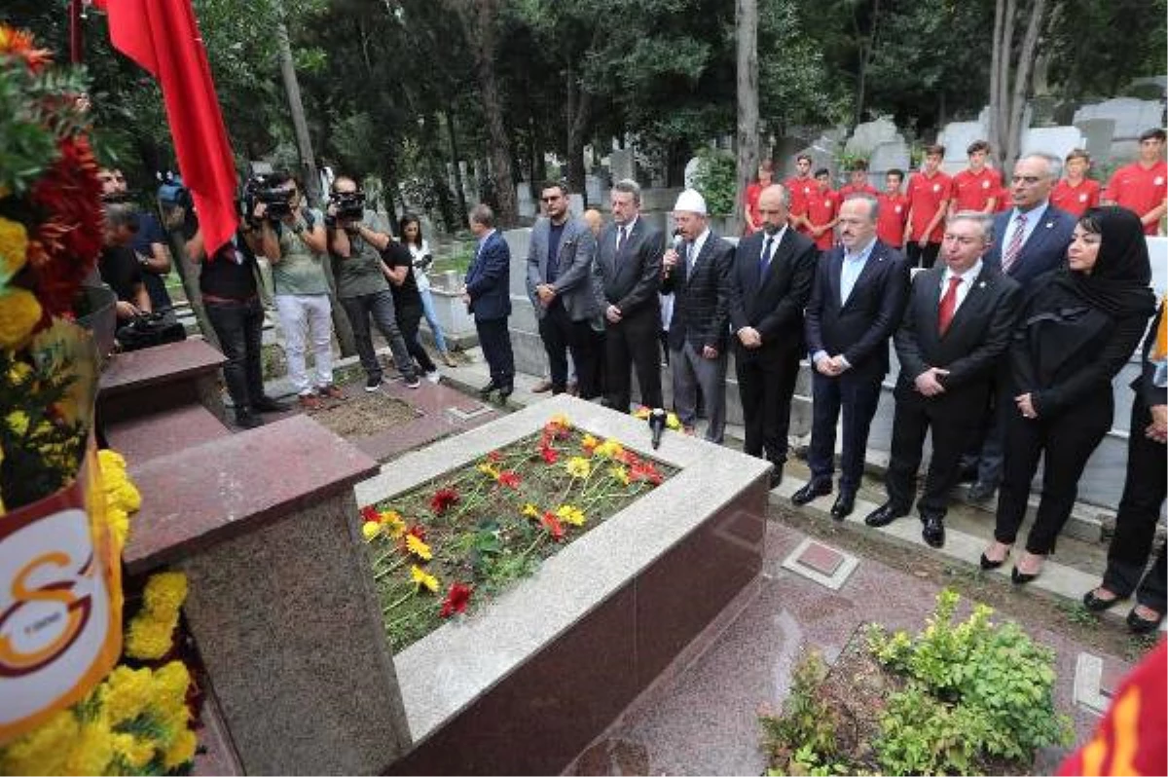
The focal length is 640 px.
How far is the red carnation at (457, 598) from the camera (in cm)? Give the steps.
Edges: (463, 583), (447, 618)
Actual span parallel to the image plane ≈ 15.1 cm
Span in the image = √((463 − 447)² + (618 − 583)²) = 38 px
Distance from the camera = focal length × actual span ÷ span in the image = 640 × 15.1 ÷ 38 = 254.3 cm
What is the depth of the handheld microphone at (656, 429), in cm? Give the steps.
Edges: (660, 408), (653, 449)
Actual span parallel to the image plane ≈ 24.5 cm
Span in the image = √((660 − 653)² + (449 − 408)²) = 42 px
Distance from the camera = focal length × actual span ÷ span in the image = 640 × 24.5 ÷ 42 = 373.3 cm
